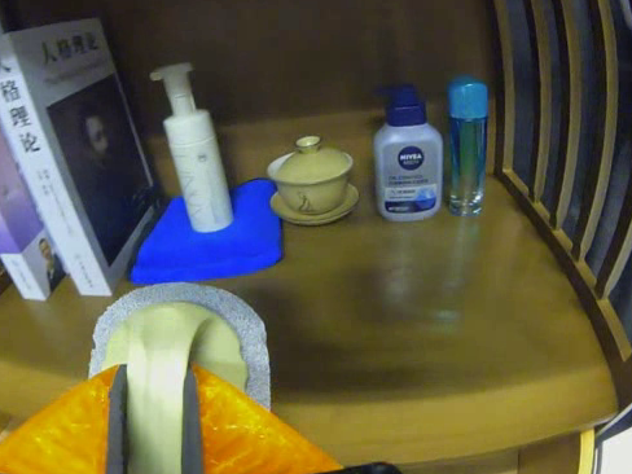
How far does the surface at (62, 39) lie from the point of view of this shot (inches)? 10.7 in
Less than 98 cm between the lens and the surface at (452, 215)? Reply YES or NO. YES
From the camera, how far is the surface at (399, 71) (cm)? 40.8 cm
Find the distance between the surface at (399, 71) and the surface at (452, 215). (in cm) 17.2 cm
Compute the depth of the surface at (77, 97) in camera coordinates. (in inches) 11.6 in
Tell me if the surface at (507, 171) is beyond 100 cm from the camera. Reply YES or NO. NO
